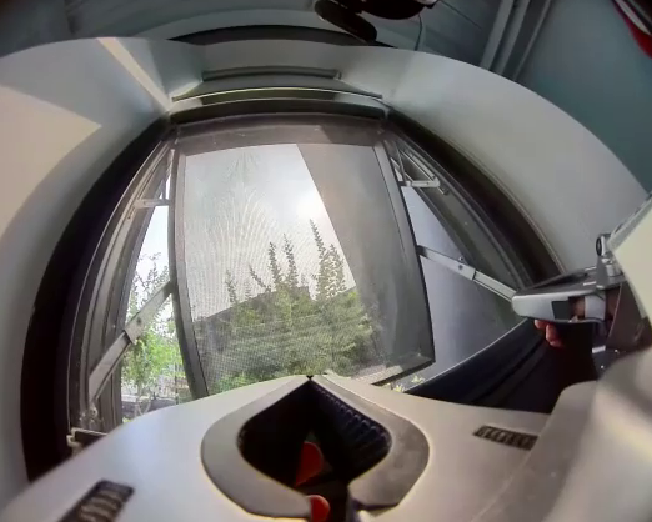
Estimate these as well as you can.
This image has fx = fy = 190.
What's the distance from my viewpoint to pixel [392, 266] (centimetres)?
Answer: 58.1 centimetres
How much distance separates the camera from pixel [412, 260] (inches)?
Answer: 21.9 inches
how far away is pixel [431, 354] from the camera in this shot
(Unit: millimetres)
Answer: 495 millimetres
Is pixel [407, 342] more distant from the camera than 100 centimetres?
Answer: no
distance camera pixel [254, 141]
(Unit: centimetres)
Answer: 51.8 centimetres
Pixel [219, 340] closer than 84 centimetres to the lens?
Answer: yes
